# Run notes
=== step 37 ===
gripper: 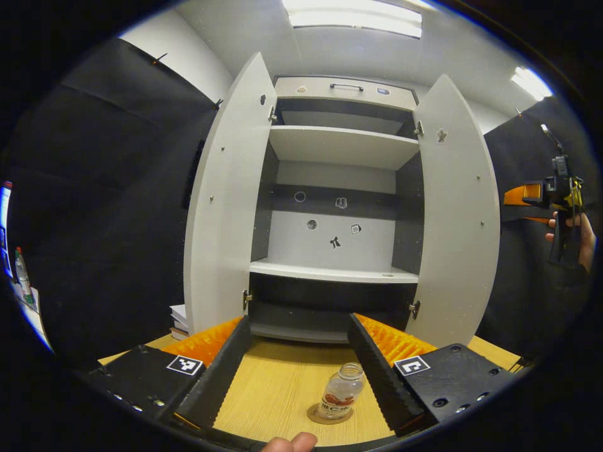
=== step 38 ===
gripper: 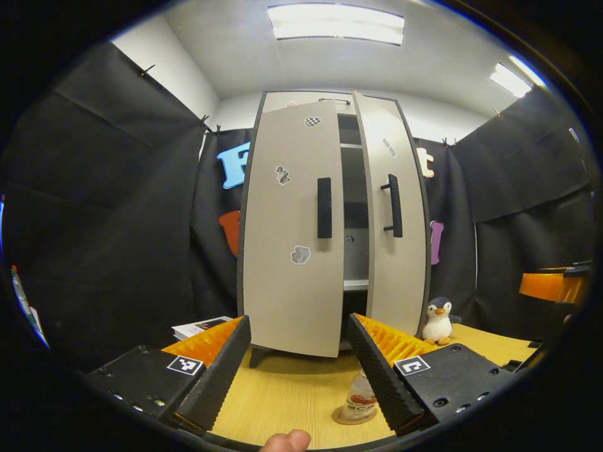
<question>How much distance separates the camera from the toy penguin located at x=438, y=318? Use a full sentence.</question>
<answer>From the lens, the toy penguin located at x=438, y=318 is about 528 millimetres away.</answer>
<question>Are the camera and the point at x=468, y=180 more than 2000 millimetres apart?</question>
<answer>no</answer>
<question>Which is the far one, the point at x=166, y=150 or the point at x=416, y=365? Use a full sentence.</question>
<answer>Comparing the point at x=166, y=150 with the point at x=416, y=365, the object at greater depth is the point at x=166, y=150.</answer>
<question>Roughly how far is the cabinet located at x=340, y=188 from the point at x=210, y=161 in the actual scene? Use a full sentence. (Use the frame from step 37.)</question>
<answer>The Euclidean distance from the cabinet located at x=340, y=188 to the point at x=210, y=161 measures 557 millimetres.</answer>
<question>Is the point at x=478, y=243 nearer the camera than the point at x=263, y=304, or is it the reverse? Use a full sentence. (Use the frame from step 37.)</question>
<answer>Comparing how far the point at x=478, y=243 and the point at x=263, y=304 are from the camera, the nearer is the point at x=478, y=243.</answer>
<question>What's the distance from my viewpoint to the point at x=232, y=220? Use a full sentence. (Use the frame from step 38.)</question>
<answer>From where the picture was taken, the point at x=232, y=220 is about 1040 millimetres away.</answer>
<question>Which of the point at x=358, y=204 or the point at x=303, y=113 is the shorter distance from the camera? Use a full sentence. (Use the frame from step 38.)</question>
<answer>Of the point at x=358, y=204 and the point at x=303, y=113, nearest the camera position is the point at x=303, y=113.</answer>
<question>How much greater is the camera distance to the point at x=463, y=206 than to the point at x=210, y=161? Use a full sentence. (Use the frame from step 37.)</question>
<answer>Subtracting the depth of the point at x=210, y=161 from that of the point at x=463, y=206 gives 53 millimetres.</answer>
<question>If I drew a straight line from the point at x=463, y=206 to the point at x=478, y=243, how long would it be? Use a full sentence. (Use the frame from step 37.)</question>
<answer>The real-world distance between the point at x=463, y=206 and the point at x=478, y=243 is approximately 93 millimetres.</answer>
